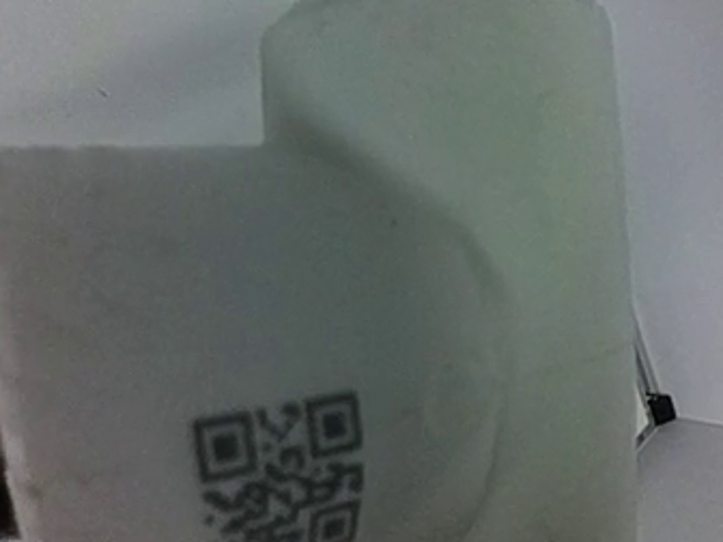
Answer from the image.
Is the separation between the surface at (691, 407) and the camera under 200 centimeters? yes
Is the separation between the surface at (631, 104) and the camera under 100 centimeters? yes
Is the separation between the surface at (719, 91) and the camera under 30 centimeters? no
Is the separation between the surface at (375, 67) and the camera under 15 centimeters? yes
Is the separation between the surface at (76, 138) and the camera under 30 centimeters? no
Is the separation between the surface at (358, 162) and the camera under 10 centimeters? yes
